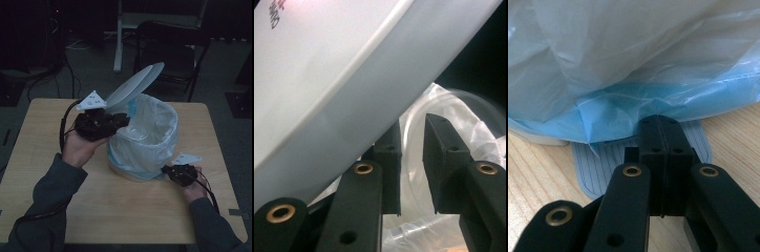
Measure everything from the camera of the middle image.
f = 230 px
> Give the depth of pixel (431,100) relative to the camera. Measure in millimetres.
about 246 mm
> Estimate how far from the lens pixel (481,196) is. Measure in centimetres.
about 6.0 cm
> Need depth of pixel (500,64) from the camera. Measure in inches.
about 37.3 in
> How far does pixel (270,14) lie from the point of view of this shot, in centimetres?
about 10.9 cm
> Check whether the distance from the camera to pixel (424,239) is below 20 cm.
yep
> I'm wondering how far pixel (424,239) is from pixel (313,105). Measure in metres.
about 0.112 m
